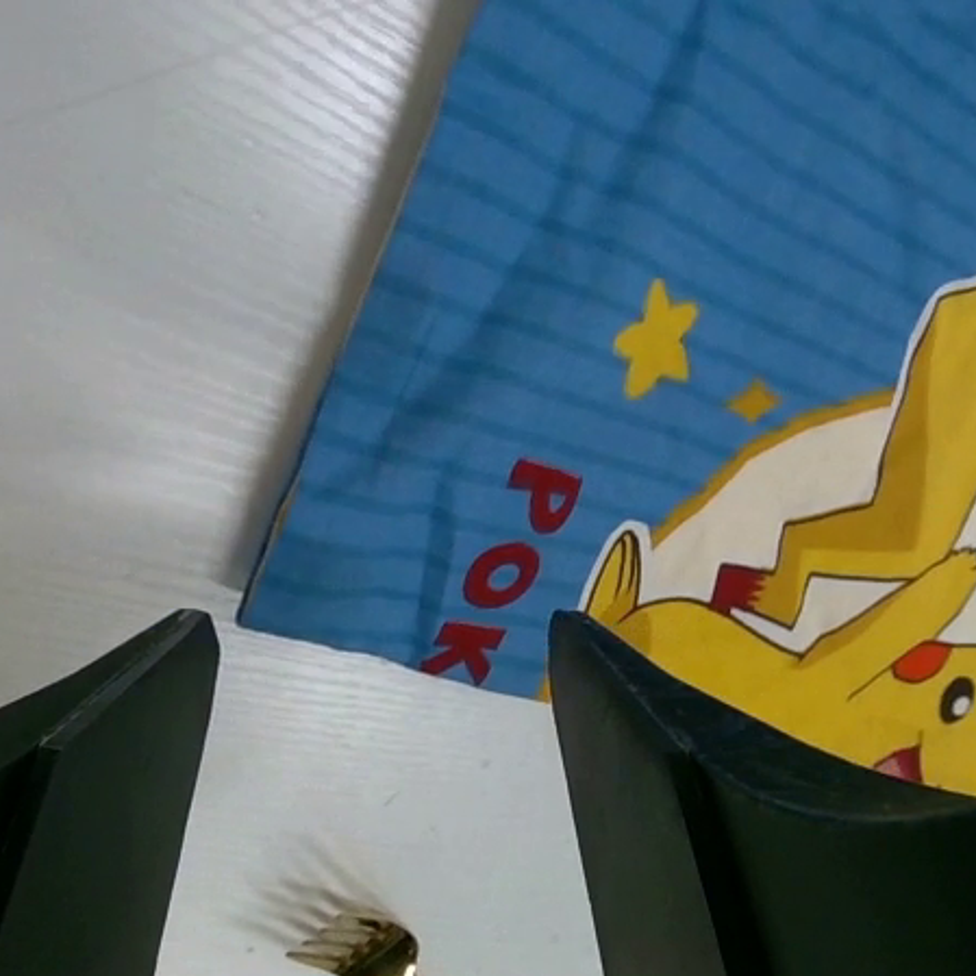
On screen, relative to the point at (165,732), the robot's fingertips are higher.
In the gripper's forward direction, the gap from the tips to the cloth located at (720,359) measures 91 mm.
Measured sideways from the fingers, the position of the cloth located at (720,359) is 86 mm right.
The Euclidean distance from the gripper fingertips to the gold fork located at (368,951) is 150 mm.
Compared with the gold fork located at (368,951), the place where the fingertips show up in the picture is higher.
